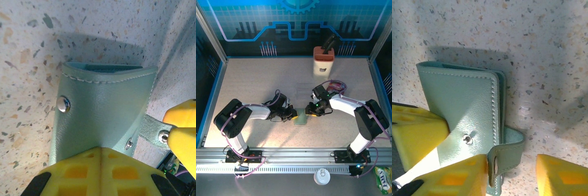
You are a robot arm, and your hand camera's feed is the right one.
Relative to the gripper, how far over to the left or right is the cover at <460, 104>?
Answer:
3.6 centimetres left
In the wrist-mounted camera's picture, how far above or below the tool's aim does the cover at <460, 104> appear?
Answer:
1.9 centimetres up
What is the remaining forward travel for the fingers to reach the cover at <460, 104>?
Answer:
3.4 centimetres
